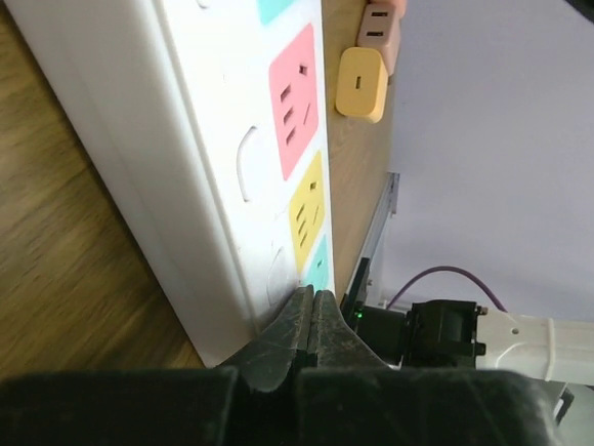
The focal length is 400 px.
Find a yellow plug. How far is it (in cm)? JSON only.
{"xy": [363, 77], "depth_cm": 26.0}
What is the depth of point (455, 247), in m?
0.759
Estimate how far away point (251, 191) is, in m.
0.093
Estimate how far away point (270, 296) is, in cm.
11.8
